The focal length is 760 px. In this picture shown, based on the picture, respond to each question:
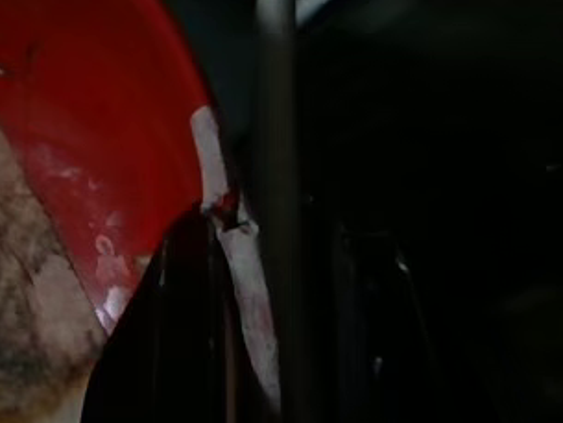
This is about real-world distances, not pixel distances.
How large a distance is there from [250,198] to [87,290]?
0.059 meters

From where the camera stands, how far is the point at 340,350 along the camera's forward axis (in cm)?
8.3

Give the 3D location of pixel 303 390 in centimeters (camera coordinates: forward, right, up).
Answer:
(8.3, 0.2, -1.9)

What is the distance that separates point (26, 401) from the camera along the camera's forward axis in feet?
0.487

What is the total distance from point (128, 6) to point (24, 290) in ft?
0.215

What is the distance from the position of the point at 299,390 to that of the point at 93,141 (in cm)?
7.5

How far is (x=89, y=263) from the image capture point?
5.75 inches

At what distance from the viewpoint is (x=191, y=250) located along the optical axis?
8.8 centimetres

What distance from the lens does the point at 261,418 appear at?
0.086 meters

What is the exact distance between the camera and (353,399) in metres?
0.080

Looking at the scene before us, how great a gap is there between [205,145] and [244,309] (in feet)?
0.076

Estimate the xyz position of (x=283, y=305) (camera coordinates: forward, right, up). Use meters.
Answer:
(0.090, 0.000, -0.011)

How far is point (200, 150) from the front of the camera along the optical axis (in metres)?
0.101

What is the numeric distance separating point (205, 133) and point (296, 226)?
18 mm

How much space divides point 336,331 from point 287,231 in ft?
0.051

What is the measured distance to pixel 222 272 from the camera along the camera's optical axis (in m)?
0.089

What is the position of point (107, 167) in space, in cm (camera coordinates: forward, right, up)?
(14.0, -3.3, 0.8)

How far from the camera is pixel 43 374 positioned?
147 mm
